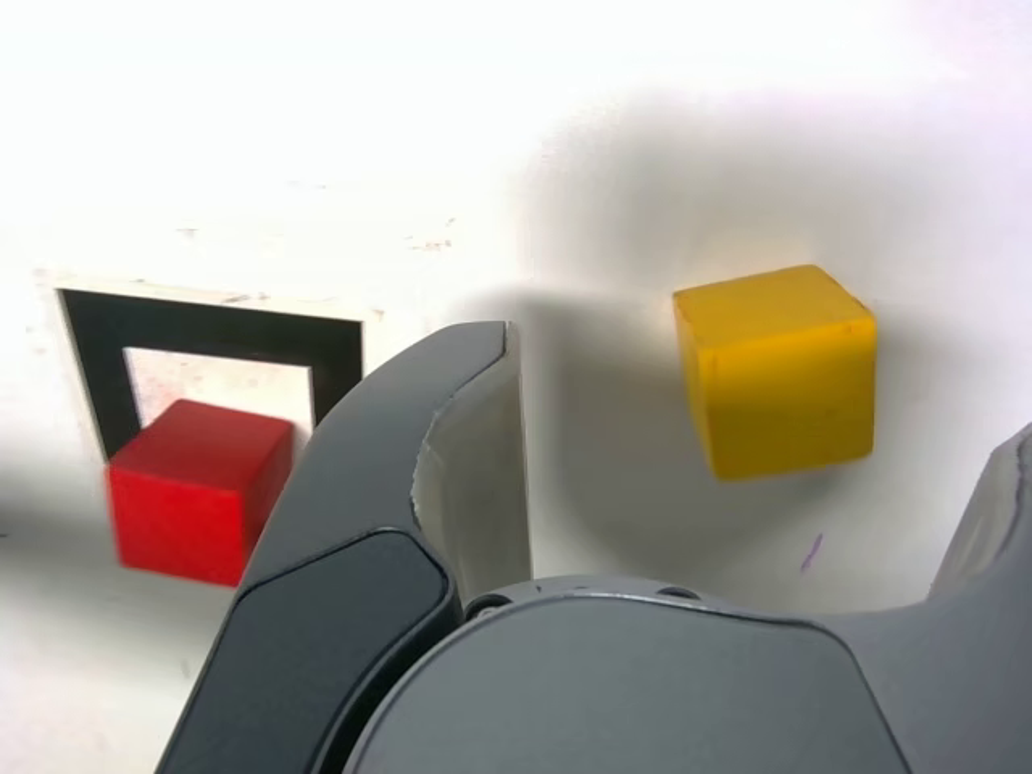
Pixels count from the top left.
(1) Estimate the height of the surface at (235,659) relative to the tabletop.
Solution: 5.4 inches
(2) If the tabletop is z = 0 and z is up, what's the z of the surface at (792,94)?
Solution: 0.0 inches
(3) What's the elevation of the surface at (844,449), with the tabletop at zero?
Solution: 1.6 inches
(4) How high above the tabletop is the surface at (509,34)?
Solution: 0.0 inches
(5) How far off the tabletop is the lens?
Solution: 7.0 inches
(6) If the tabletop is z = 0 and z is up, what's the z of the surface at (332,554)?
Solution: 4.8 inches
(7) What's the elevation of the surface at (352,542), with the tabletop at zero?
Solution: 4.8 inches
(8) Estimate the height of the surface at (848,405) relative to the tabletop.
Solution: 1.6 inches
